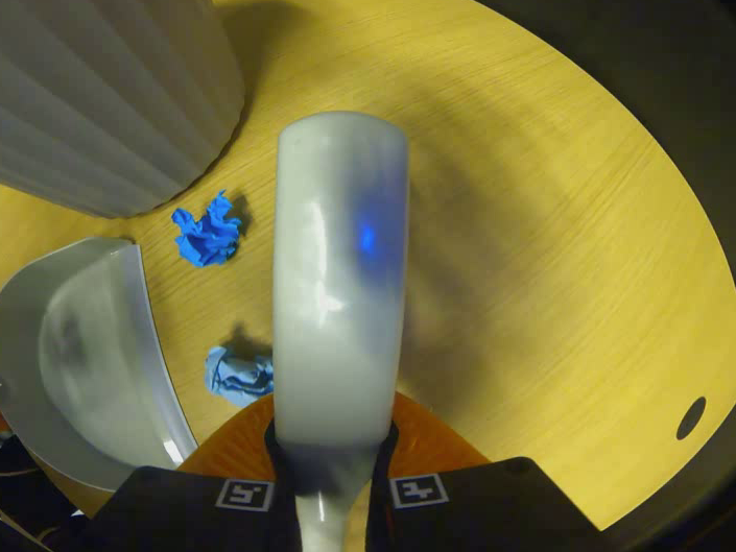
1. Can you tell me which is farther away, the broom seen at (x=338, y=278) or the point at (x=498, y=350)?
the point at (x=498, y=350)
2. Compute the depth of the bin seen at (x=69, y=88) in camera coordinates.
70 mm
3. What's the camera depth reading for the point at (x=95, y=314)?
193 mm
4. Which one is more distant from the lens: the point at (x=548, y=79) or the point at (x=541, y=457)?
the point at (x=548, y=79)
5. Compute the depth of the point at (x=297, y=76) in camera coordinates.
213 mm
